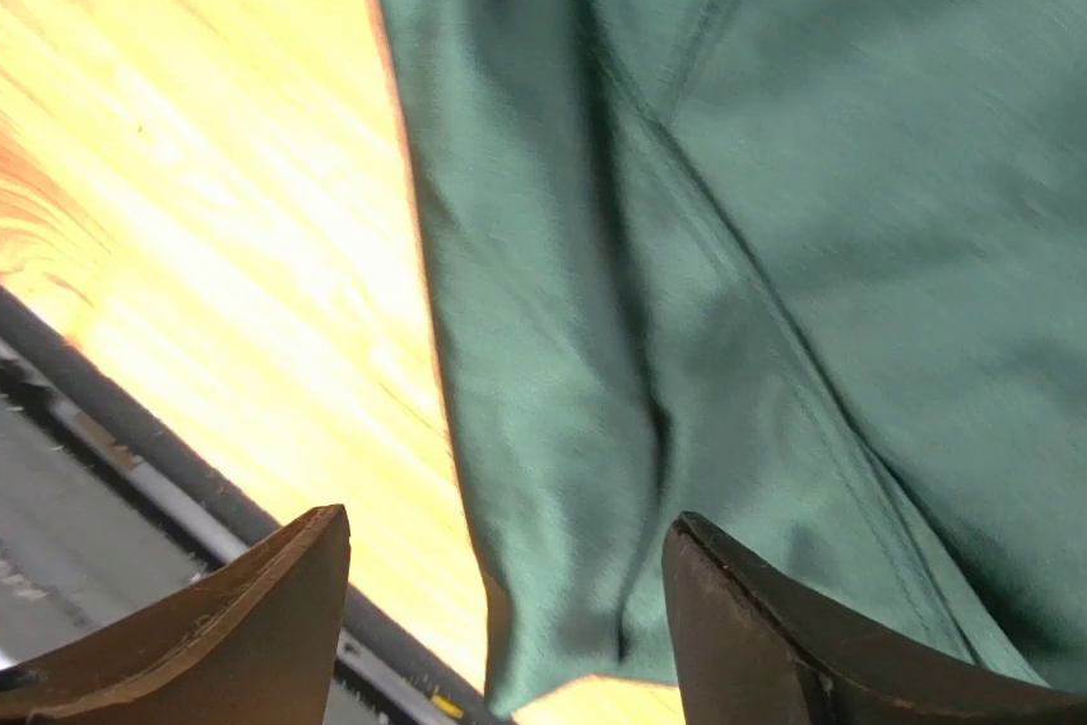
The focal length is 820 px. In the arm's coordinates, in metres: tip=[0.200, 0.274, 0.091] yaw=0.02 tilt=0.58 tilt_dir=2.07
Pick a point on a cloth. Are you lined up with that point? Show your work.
Cloth: pixel (879, 241)
Where the gripper would land: (590, 393)
Offset right in the image ≈ 0.065 m
Offset up in the image ≈ 0.042 m
Image right, in the arm's axes = (cos(yaw), sin(yaw)) = (cos(0.02), sin(0.02)) = (1.000, 0.020)
Image up, in the arm's axes = (-sin(yaw), cos(yaw)) = (-0.020, 1.000)
Move = offset right * image right + offset up * image up = 0.065 * (1.000, 0.020) + 0.042 * (-0.020, 1.000) = (0.064, 0.043) m
Target = tip + move = (0.200, 0.274) + (0.064, 0.043) = (0.264, 0.317) m
Length of the move = sqrt(0.064^2 + 0.043^2) = 0.077 m
Lined up (within 0.02 m)? 0.077 >= 0.02, so no
